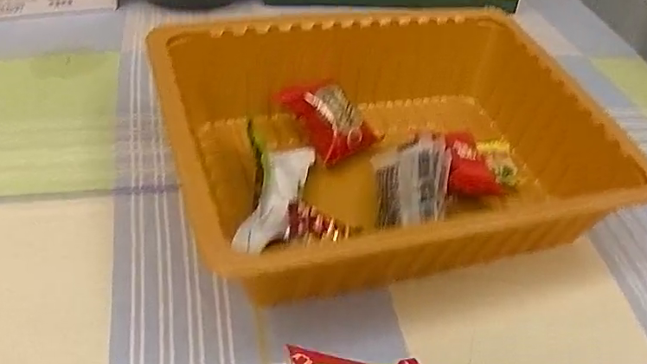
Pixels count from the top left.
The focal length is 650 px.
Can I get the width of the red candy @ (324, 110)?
approximately 34 mm

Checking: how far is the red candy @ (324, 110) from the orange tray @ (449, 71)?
approximately 125 mm

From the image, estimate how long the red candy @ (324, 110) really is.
approximately 53 mm

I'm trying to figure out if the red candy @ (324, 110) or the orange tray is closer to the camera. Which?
the red candy

